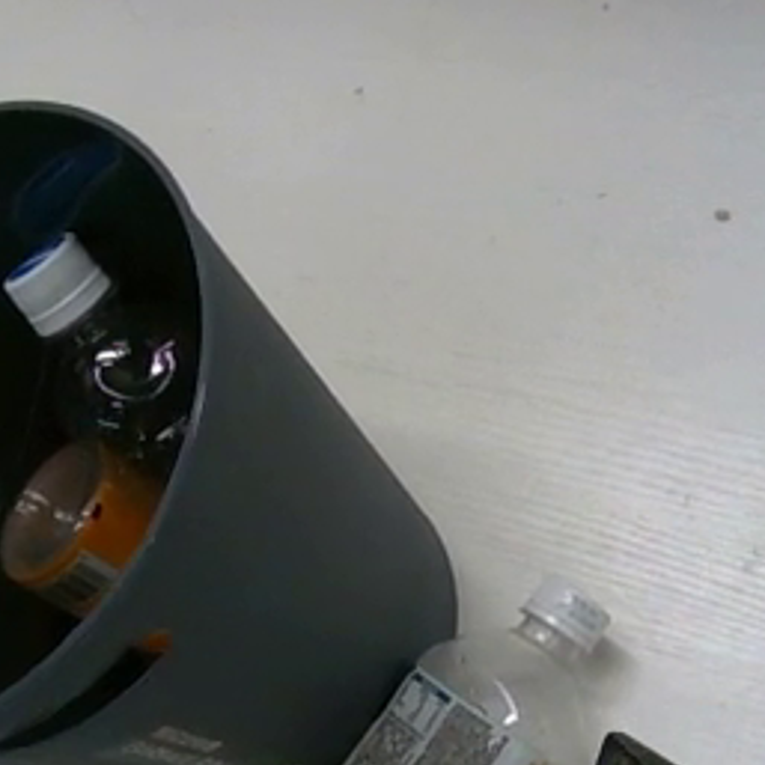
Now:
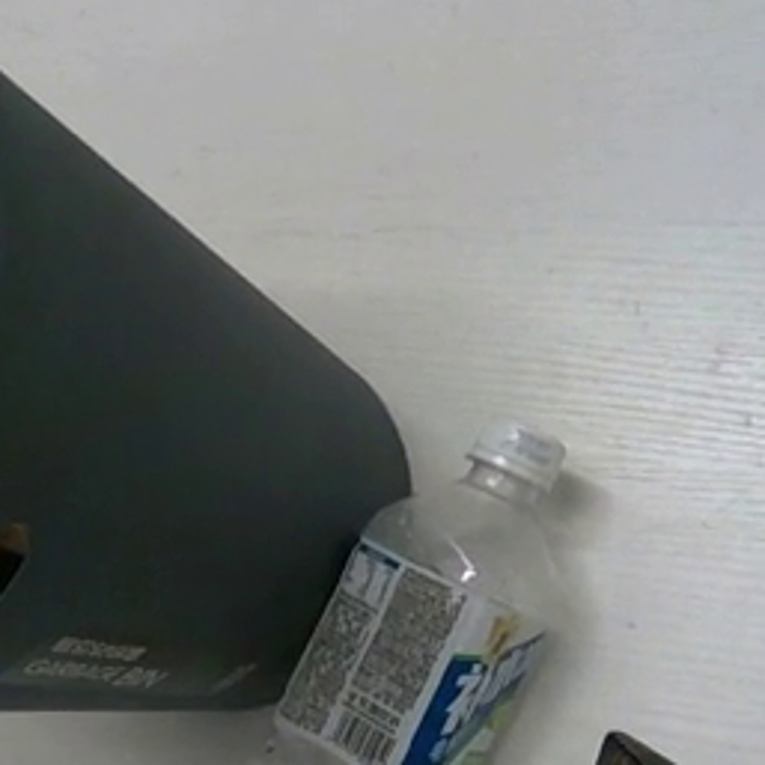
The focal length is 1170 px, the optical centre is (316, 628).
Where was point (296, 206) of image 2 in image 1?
[385, 347]
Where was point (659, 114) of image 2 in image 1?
[730, 334]
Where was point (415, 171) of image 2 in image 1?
[501, 338]
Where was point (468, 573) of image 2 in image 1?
[512, 717]
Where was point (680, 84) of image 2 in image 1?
[752, 312]
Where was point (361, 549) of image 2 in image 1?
[415, 677]
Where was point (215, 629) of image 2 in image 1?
[278, 732]
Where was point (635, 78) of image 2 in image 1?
[713, 298]
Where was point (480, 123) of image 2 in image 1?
[567, 308]
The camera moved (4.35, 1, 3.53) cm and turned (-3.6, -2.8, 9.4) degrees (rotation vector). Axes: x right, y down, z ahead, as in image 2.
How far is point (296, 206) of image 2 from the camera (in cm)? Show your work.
In image 1: (385, 347)
Lens distortion: small
Corrected for the turn = (385, 347) rotated by (3.6, 2.8, -9.4) degrees = (390, 255)
Disparity in x = 390 - 296 = 94 px
Pixels from centre = 390 - 316 = 74 px
Depth = (focal length * move right - pixels from centre * move ahead) / disparity = (1170 * 4.35 - 74 * 3.53) / 94 = (5089.5 - 261.22) / 94 = 4828.28 / 94 = 51.4 cm
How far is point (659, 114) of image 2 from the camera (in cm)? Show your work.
In image 1: (730, 334)
Lens distortion: small
Corrected for the turn = (730, 334) rotated by (3.6, 2.8, -9.4) degrees = (742, 177)
Disparity in x = 742 - 659 = 83 px
Pixels from centre = 742 - 316 = 426 px
Depth = (focal length * move right - pixels from centre * move ahead) / disparity = (1170 * 4.35 - 426 * 3.53) / 83 = (5089.5 - 1503.78) / 83 = 3585.72 / 83 = 43.2 cm
